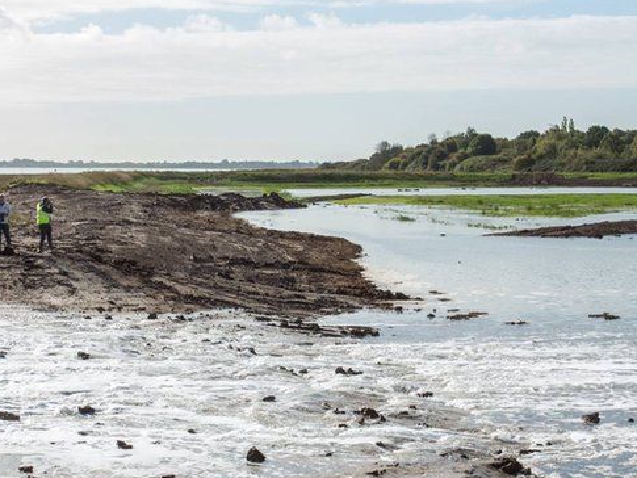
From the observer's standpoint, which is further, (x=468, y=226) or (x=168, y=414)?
(x=468, y=226)

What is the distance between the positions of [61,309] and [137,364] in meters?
6.94

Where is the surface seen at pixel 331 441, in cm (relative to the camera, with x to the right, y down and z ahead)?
(16, 248, 1328)

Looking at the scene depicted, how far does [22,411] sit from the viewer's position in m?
14.2

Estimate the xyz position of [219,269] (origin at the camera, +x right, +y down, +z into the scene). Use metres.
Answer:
(-3.07, 0.96, 33.57)

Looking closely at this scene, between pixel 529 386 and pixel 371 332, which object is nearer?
pixel 529 386

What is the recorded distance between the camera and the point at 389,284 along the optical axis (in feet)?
107

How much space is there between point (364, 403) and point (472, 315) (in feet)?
33.9

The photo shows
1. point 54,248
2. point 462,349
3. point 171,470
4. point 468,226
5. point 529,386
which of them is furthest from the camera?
point 468,226

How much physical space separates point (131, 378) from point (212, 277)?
14981 mm

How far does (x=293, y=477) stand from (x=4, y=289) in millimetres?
16196

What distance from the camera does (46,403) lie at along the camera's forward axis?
14.7 metres

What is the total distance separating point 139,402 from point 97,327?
279 inches

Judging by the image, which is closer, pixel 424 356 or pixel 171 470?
pixel 171 470

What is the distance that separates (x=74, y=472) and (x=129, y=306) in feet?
45.2

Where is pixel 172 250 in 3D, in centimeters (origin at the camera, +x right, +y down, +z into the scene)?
(-501, 39, 3695)

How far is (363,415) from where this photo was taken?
47.6 ft

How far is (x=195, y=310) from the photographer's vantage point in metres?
25.3

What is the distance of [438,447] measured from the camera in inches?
521

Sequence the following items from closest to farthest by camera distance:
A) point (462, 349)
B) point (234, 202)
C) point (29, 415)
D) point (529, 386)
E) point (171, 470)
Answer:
point (171, 470) → point (29, 415) → point (529, 386) → point (462, 349) → point (234, 202)

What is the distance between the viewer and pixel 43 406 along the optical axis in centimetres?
1455

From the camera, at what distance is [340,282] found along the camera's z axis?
31870 millimetres

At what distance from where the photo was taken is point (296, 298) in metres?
28.2
